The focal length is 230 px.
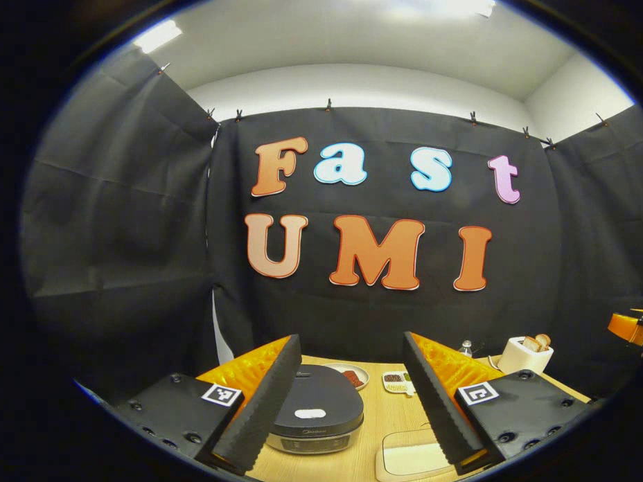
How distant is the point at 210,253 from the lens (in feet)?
3.480

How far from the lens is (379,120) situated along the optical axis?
914 mm

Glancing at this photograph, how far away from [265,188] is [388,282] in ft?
2.414

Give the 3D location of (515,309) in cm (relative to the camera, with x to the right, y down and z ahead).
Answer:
(89.7, 37.3, 69.1)

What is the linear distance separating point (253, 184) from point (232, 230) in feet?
0.911

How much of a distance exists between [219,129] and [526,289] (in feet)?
6.420

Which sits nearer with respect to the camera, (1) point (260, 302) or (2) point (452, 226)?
(2) point (452, 226)

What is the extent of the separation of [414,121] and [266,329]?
138.5 centimetres

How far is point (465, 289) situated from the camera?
0.773 m

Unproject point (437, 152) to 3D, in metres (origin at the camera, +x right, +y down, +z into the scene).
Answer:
(0.521, -0.470, 0.839)

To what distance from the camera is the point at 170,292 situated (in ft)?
2.507

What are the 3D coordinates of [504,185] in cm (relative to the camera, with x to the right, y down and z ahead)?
(85.1, -30.2, 75.2)

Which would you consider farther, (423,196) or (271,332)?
(271,332)

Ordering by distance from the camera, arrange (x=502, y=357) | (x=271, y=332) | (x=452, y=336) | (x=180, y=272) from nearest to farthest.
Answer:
(x=502, y=357) < (x=452, y=336) < (x=180, y=272) < (x=271, y=332)

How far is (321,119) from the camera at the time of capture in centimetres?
98.2

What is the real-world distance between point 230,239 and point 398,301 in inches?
33.65

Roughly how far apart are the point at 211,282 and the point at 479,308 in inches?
51.25

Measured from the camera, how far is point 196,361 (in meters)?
0.861

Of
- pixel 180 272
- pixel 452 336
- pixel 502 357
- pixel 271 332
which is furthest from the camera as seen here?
pixel 271 332

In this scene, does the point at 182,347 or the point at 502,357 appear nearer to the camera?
the point at 502,357

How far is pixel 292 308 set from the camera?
947 mm

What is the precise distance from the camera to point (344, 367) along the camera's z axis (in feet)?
2.422

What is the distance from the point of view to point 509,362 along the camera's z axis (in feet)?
1.541
